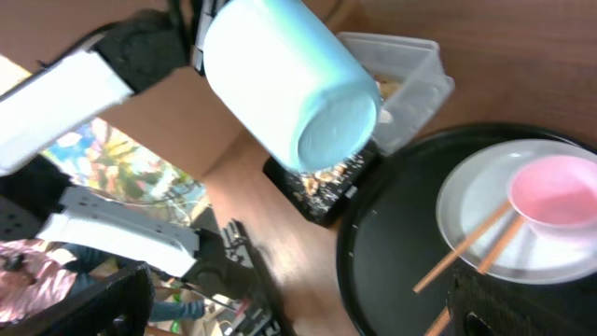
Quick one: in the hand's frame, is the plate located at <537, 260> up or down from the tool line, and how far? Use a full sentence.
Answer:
The TCP, moving up or down in the gripper's frame to center on the plate located at <537, 260>, needs to go 16.2 cm down.
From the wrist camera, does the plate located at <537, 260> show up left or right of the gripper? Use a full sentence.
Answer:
To reach the plate located at <537, 260>, the hand has to go right.
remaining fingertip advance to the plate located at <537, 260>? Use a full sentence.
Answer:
For the fingertips to be even with the plate located at <537, 260>, the arm must advance 19.1 cm.
